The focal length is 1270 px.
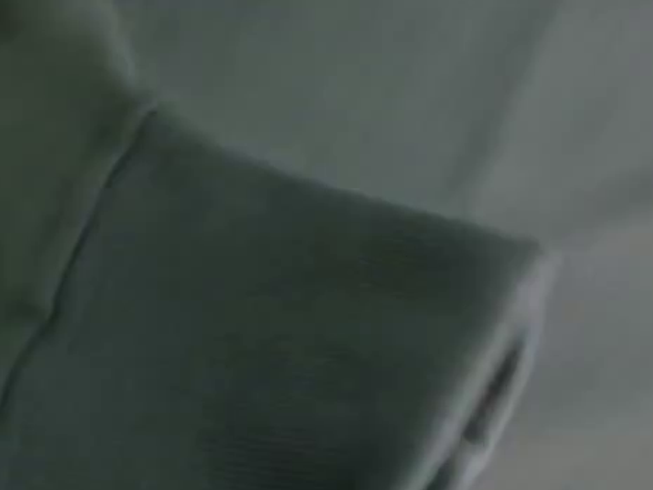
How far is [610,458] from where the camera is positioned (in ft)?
0.947

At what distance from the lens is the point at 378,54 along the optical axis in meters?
0.266

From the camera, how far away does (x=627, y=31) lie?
27.5 cm

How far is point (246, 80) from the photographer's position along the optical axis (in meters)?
0.263

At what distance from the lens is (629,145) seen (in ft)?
0.917

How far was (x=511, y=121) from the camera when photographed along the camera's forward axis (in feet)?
0.895

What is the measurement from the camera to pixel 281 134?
26.6 centimetres
